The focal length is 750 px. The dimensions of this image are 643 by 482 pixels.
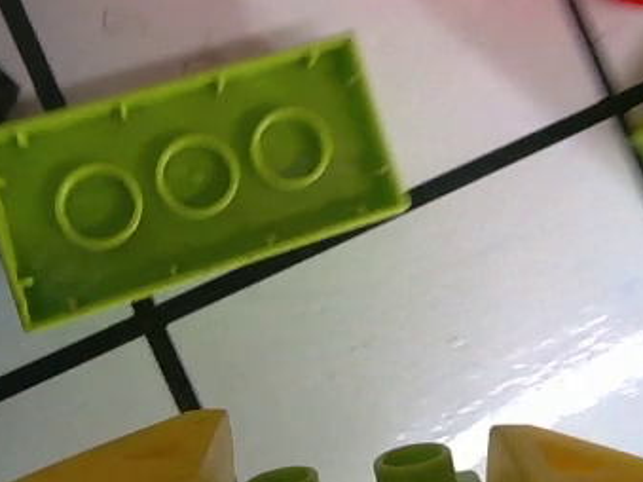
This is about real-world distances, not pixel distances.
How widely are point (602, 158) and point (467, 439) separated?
0.061m

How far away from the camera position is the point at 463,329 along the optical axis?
0.143 m

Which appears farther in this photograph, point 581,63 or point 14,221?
point 581,63

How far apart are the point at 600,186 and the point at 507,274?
0.026 m

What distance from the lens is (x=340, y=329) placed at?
0.454ft

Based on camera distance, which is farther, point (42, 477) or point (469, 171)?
point (469, 171)

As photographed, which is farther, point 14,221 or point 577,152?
point 577,152

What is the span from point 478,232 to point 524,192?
0.012 meters

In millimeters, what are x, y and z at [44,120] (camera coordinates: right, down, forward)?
(-42, -18, 115)

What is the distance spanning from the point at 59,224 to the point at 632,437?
0.114 metres

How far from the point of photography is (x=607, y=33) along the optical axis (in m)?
0.148

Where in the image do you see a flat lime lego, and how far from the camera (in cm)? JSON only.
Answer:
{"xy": [190, 181], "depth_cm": 12.3}

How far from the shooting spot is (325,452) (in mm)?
138

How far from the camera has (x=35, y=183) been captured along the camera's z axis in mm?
118

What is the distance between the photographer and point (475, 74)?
0.143 meters

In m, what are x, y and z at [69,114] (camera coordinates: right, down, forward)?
(-0.039, -0.019, 0.115)

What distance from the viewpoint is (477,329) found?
0.143m

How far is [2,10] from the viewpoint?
12.8 centimetres
